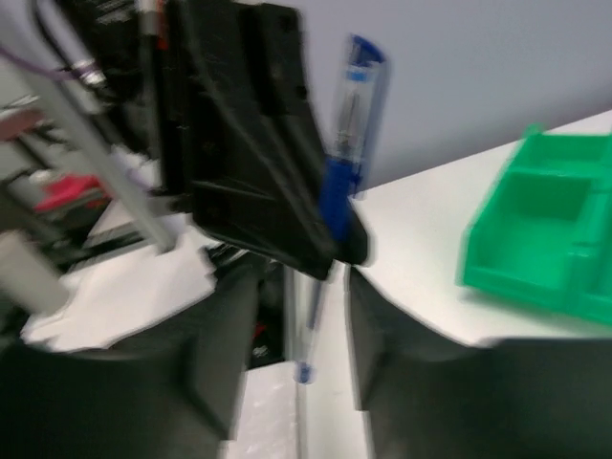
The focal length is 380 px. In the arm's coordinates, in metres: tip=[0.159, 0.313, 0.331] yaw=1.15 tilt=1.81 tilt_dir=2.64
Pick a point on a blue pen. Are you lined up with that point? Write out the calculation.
Blue pen: pixel (366, 74)
Spot straight below the gripper: (299, 274)
Offset right in the image ≈ 0.044 m
Offset up in the image ≈ 0.003 m
Image right, in the arm's axes = (cos(yaw), sin(yaw)) = (cos(1.15), sin(1.15)) = (0.408, 0.913)
Image up, in the arm's axes = (-sin(yaw), cos(yaw)) = (-0.913, 0.408)
Move = offset right × image right + offset up × image up = 0.044 × (0.408, 0.913) + 0.003 × (-0.913, 0.408) = (0.015, 0.041) m
New position = tip + move = (0.159, 0.313) + (0.015, 0.041) = (0.174, 0.354) m
Length of the move = √(0.015² + 0.041²) = 0.044 m
Lined up (within 0.02 m)? 0.044 ≥ 0.02, so no
